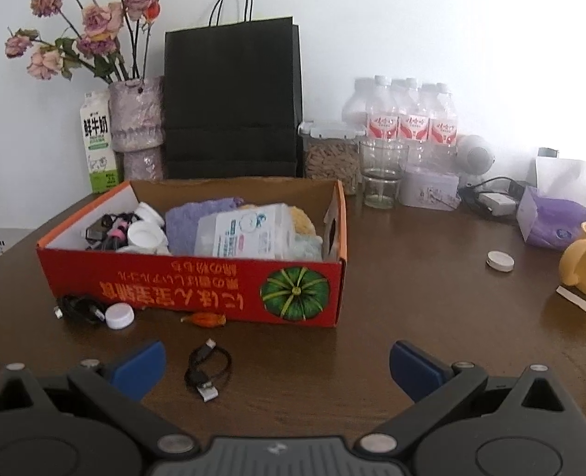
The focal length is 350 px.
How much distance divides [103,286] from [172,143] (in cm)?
39.6

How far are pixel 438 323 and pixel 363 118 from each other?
1.594 ft

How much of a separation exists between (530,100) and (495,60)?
0.121 metres

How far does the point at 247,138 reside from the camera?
0.606 metres

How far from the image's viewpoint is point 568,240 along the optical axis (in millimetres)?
427

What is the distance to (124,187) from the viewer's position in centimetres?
48.8

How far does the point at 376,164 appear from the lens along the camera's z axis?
0.591 m

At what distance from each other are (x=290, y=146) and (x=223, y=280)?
36.9cm

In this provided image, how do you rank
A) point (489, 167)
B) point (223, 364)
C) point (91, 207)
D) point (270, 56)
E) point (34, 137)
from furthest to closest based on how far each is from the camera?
1. point (34, 137)
2. point (489, 167)
3. point (270, 56)
4. point (91, 207)
5. point (223, 364)

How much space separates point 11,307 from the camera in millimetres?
315

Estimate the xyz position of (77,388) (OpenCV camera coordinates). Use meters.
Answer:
(-0.053, 0.036, 0.067)

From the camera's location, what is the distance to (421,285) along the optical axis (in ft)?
1.220

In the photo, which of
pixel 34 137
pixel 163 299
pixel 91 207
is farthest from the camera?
pixel 34 137

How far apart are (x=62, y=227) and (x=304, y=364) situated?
32.1 centimetres

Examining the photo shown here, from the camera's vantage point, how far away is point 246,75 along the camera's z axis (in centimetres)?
56.0

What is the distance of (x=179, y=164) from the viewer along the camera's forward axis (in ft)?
2.110

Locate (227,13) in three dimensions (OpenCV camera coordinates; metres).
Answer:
(-0.130, -0.473, 0.601)

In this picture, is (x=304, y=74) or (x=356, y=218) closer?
(x=356, y=218)

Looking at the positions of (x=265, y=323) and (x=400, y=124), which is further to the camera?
(x=400, y=124)

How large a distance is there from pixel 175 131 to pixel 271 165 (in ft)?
0.664

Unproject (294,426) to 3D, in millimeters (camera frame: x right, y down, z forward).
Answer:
(2, 130, 213)

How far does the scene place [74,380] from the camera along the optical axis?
0.225ft

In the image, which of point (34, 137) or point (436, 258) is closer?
point (436, 258)
